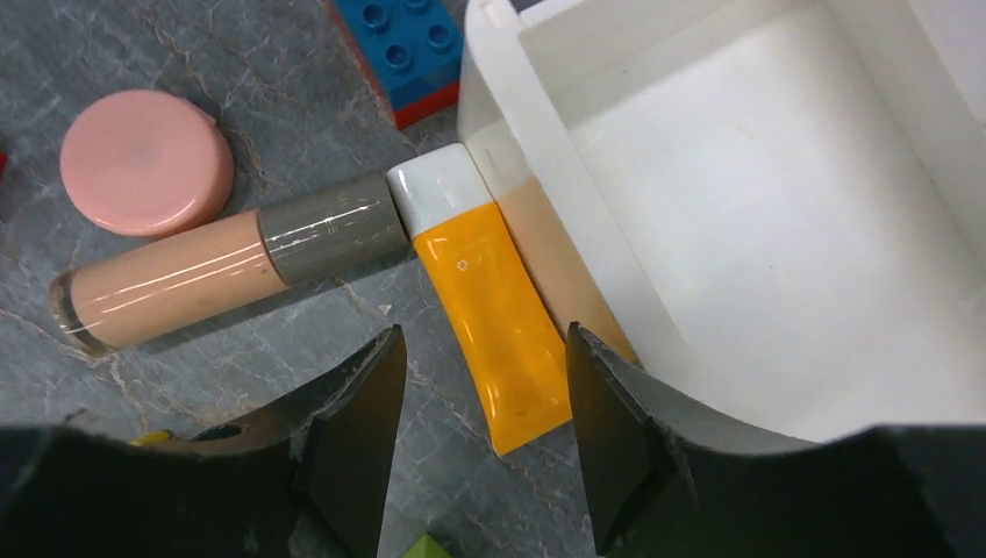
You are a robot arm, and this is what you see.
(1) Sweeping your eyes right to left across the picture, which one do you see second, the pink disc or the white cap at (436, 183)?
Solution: The pink disc
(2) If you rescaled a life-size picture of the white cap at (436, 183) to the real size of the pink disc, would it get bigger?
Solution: Yes
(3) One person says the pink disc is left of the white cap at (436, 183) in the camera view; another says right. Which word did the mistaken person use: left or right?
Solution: Right
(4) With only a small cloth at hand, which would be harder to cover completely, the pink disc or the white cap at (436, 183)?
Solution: The pink disc
